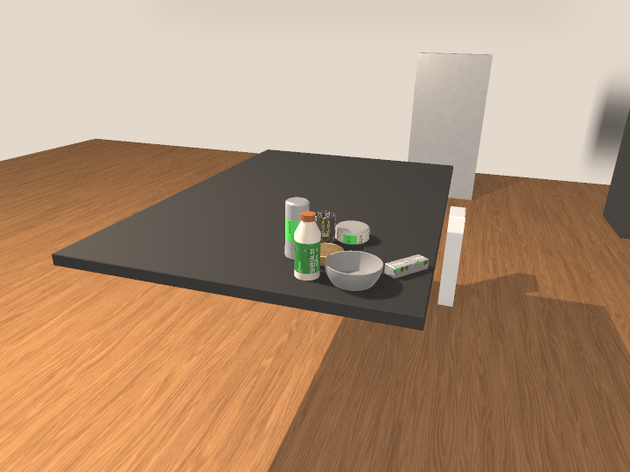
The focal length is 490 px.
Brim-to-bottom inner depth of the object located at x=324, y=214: 2.8 inches
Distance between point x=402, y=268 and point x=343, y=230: 8.4 inches
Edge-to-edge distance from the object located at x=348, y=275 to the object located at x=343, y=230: 5.3 inches
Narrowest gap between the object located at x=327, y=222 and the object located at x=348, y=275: 4.8 inches
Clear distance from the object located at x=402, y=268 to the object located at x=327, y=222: 7.0 inches
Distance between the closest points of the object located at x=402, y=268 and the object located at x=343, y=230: 5.9 inches
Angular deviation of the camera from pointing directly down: 69 degrees
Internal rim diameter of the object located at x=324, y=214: 1.8 inches
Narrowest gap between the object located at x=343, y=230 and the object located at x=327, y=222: 0.4 inches
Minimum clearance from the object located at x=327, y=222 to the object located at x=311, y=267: 5.0 inches
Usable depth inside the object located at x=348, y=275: 1.5 inches
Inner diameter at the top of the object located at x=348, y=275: 4.4 inches
